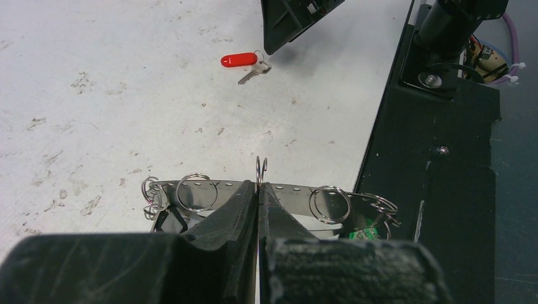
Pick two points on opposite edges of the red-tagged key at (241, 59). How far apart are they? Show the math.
Actual span ≈ 4.8 cm
Endpoints: (221, 61), (257, 58)
Span in pixels = √((257 - 221)² + (61 - 58)²) = 36 px
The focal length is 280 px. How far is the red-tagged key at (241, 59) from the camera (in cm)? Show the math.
Depth = focal length · actual span / span in pixels = 280 · 4.8 / 36 = 37.3 cm
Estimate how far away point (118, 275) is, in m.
0.030
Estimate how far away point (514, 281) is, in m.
0.240
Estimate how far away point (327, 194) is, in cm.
14.9
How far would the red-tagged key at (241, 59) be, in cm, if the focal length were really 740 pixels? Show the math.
Depth = focal length · actual span / span in pixels = 740 · 4.8 / 36 = 98.7 cm
